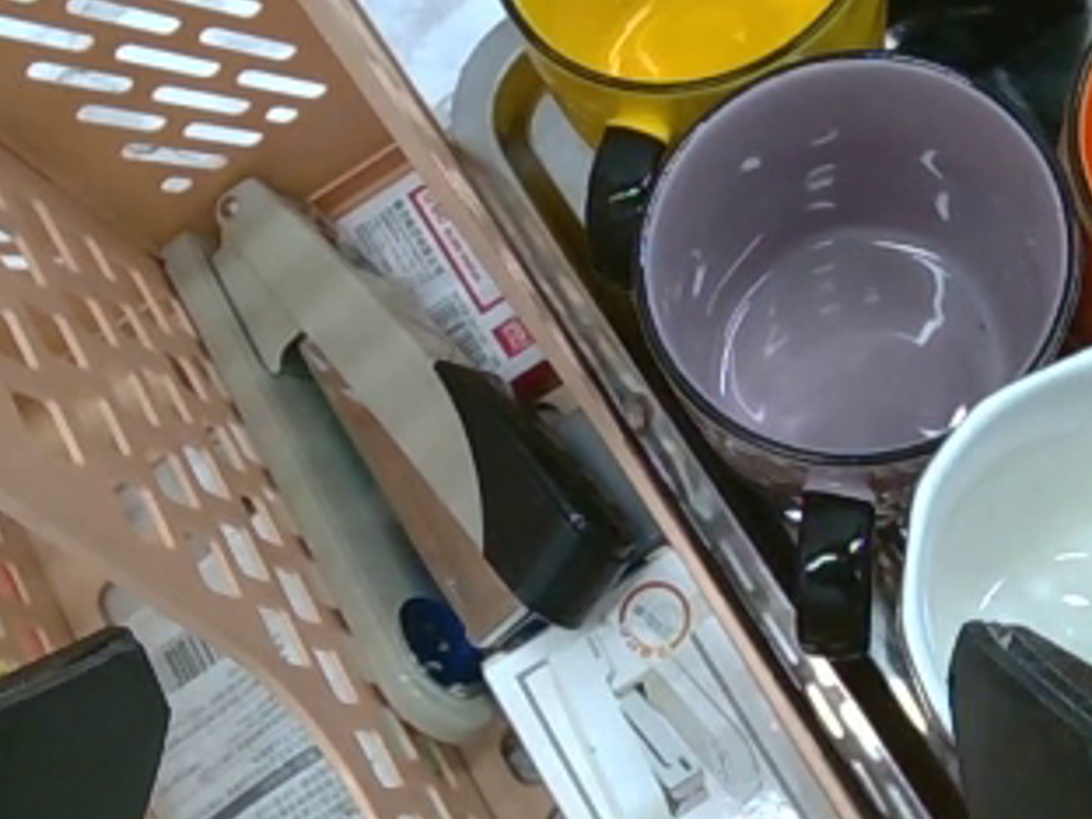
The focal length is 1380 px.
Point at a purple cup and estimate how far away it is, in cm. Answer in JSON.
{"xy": [859, 250], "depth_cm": 34.9}
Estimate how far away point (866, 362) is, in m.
0.351
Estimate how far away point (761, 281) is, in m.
0.350
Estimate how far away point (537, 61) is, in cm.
30.7
